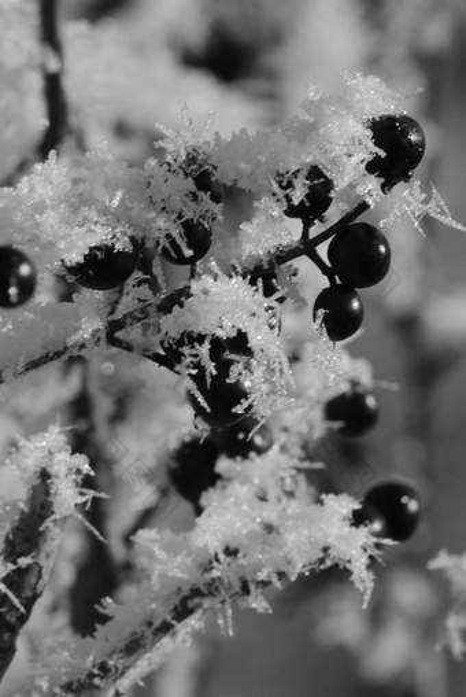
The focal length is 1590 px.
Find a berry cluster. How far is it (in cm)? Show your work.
Pixel: (329, 308)
Edge pixels: (198, 509), (374, 118)
Size in pixels = √((374 - 198)² + (509 - 118)²) = 429 px
Actual size ≈ 5.6 cm
Distance from the camera = focal length · actual size / size in pixels = 1590 · 5.6 / 429 = 20.8 cm
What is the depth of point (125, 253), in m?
0.200
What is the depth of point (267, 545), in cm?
24.8
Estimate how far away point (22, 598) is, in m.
0.236
